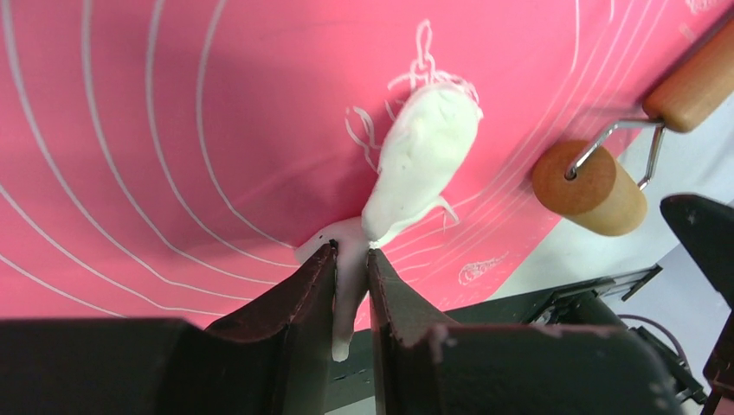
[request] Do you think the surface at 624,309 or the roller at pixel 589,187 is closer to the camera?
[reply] The roller at pixel 589,187 is the nearer one.
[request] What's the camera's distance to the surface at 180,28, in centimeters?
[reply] Estimated at 8.6 centimeters.
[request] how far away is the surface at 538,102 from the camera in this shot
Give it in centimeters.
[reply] Approximately 16.8 centimeters.
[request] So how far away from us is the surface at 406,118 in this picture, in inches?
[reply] Roughly 5.1 inches from the viewpoint.
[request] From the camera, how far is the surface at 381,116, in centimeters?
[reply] 13.1 centimeters from the camera.
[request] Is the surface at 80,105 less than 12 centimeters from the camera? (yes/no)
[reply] Yes
